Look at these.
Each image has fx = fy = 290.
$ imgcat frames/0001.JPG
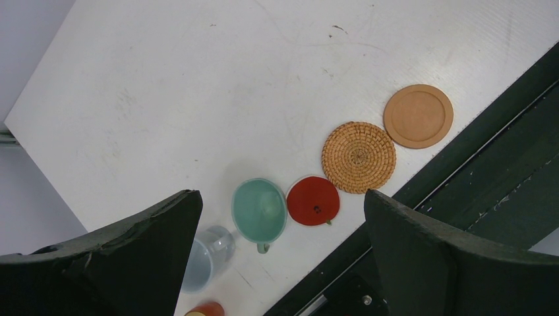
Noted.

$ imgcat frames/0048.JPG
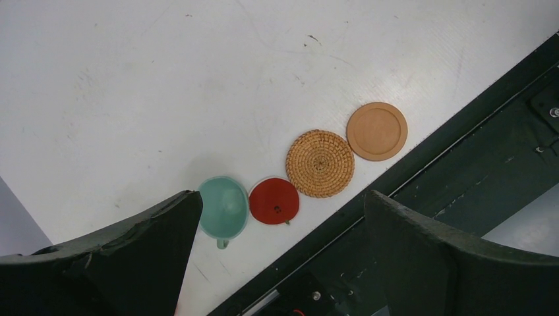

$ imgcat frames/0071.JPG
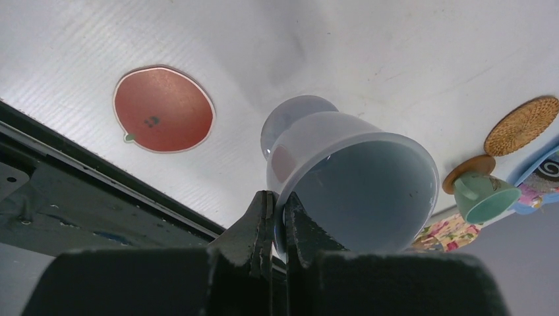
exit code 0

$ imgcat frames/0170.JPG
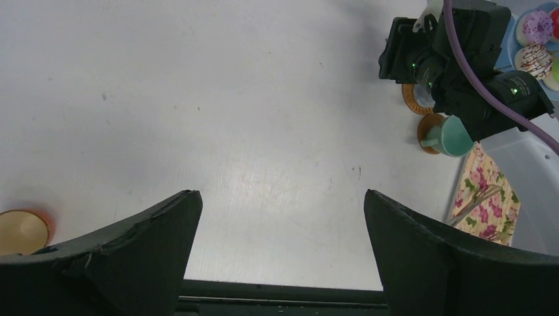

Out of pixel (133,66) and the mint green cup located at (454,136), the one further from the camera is the mint green cup located at (454,136).
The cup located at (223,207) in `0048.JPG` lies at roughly 0.48m from the camera.
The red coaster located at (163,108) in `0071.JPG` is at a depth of 0.24m.
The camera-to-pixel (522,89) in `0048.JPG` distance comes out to 0.41m.
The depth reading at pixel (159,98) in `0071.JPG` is 0.24m.
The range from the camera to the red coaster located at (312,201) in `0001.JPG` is 0.45m.
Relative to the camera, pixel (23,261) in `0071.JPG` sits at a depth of 0.33m.
